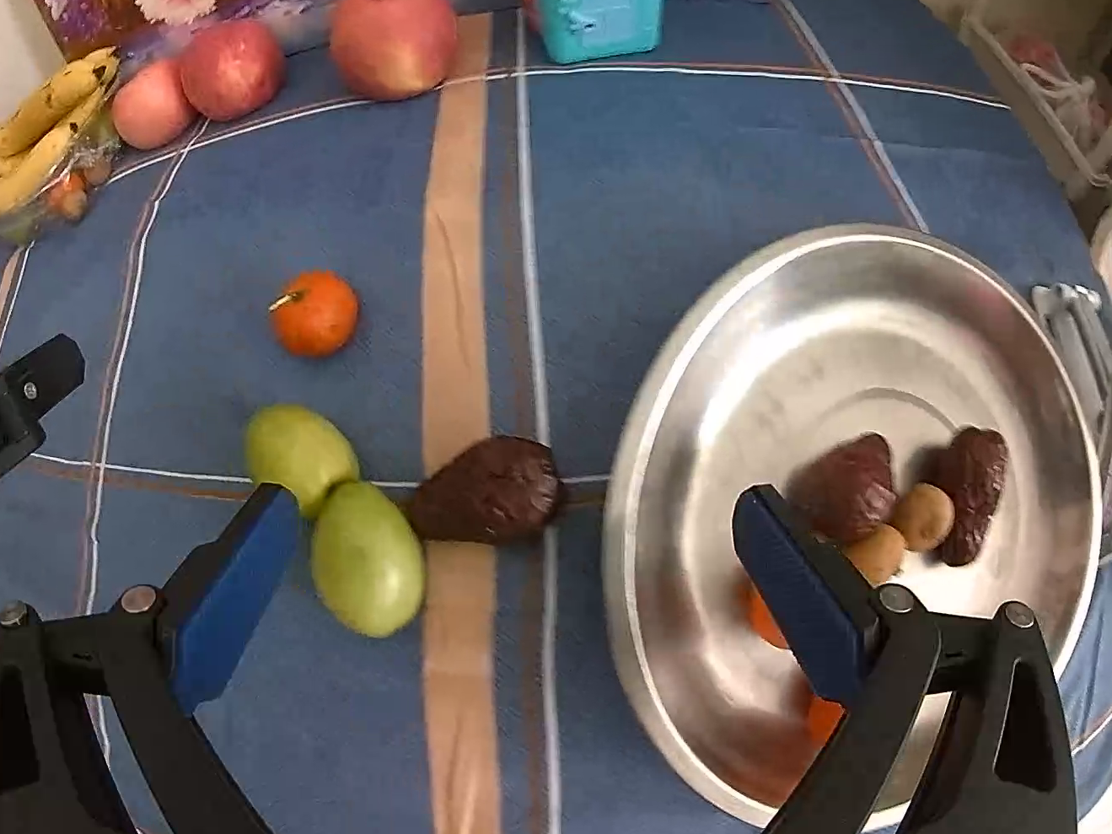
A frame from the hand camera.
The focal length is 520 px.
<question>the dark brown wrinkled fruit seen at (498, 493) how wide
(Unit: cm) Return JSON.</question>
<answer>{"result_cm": 3.3}</answer>
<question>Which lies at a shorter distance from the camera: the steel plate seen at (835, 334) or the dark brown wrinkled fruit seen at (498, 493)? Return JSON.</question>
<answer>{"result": "dark brown wrinkled fruit"}</answer>
